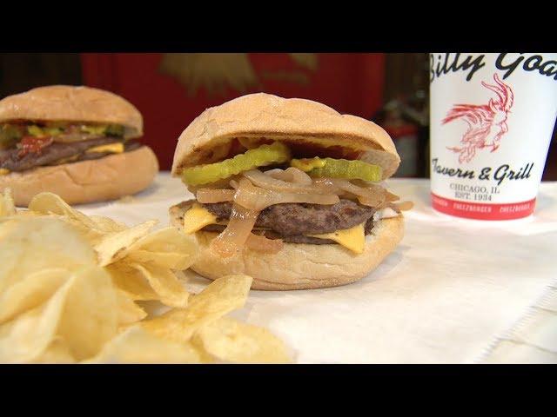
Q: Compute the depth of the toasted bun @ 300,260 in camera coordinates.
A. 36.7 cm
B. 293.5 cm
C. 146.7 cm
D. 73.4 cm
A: A
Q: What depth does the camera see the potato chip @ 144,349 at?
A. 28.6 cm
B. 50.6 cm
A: A
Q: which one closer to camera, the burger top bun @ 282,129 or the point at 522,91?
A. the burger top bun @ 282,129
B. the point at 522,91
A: A
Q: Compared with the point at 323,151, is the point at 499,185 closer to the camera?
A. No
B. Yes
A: A
